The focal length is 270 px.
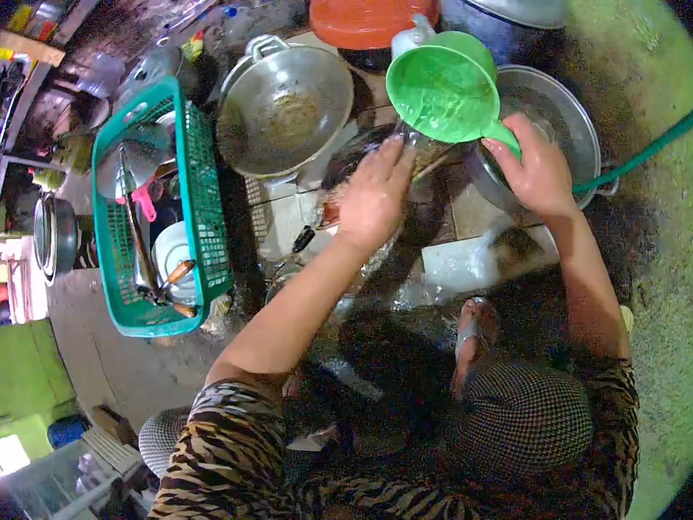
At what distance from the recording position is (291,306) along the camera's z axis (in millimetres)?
313

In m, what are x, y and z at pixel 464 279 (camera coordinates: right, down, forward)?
(0.307, 0.051, 0.645)

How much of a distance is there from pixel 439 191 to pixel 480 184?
0.390 feet

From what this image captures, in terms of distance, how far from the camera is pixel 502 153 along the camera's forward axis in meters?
0.255

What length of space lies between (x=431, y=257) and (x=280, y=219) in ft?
1.389

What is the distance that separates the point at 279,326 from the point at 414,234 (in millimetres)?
475

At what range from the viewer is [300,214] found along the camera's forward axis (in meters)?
0.730

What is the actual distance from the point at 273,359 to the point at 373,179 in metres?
0.256

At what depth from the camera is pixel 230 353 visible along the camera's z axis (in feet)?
0.965

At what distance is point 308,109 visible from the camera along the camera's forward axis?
66.2 cm

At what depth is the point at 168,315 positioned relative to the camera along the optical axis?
568 millimetres

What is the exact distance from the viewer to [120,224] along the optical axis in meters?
0.576

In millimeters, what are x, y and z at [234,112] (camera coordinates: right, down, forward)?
(-321, -421, 629)

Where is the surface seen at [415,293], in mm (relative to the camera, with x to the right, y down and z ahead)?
(179, 87, 681)

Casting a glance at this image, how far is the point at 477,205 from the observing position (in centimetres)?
63.1

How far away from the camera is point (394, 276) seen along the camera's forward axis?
69.5cm

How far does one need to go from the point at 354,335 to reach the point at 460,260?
0.336 metres
